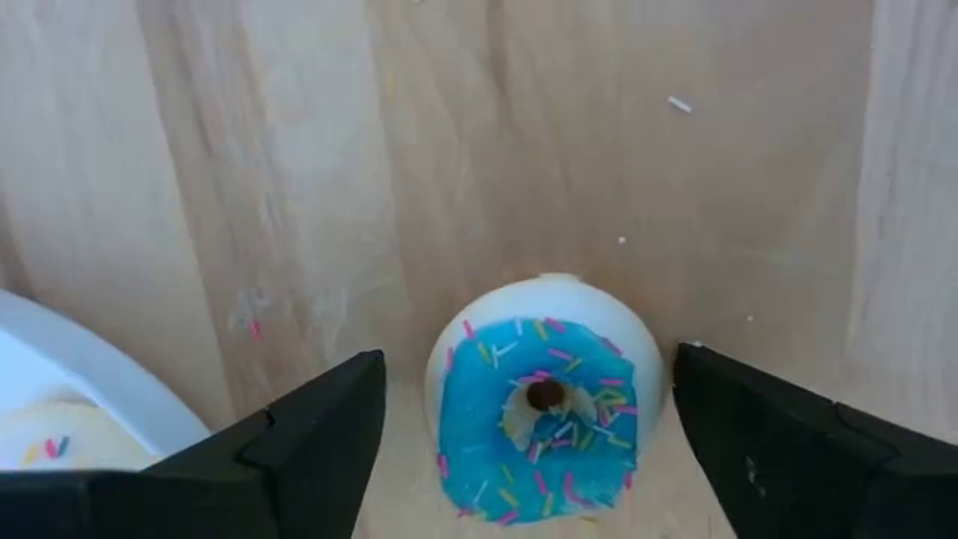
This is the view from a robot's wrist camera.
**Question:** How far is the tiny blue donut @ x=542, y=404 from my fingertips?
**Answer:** 0.017 m.

